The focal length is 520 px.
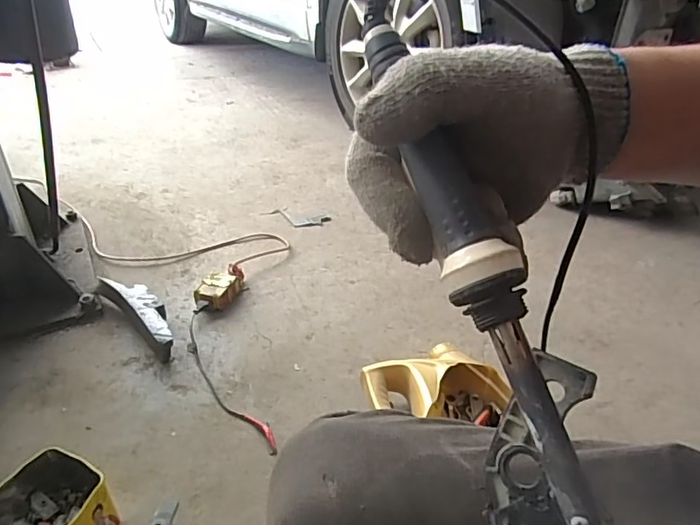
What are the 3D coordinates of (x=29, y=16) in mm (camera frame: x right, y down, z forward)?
(-569, -437, 871)

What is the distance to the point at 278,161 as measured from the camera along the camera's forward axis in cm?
176.9

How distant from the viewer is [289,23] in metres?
2.156

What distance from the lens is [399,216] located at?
0.694ft

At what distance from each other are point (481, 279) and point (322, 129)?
1.947 meters

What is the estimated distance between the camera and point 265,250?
1257mm

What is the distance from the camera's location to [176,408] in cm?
84.1

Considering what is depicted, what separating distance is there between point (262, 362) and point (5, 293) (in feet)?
1.816

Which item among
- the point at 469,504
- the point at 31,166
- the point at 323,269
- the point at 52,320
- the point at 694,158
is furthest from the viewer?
the point at 31,166

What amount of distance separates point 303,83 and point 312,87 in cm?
10.3

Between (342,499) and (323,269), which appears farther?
(323,269)

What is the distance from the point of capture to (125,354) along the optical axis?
946 mm

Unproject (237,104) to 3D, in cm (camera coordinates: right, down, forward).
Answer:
(-52.8, -73.7, 236.8)

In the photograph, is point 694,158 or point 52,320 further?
point 52,320

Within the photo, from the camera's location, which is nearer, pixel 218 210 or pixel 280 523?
pixel 280 523

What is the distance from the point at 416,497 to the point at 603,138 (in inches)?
7.52

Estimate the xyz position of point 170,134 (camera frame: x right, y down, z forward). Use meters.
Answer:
(-0.723, -0.517, 2.026)

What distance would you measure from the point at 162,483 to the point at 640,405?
0.758m

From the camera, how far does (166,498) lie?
2.326 feet

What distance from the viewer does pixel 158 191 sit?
5.131 ft

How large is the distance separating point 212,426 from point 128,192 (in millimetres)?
1009

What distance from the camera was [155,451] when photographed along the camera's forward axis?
769 mm

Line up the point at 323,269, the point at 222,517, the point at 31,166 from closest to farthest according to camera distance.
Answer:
the point at 222,517 → the point at 323,269 → the point at 31,166
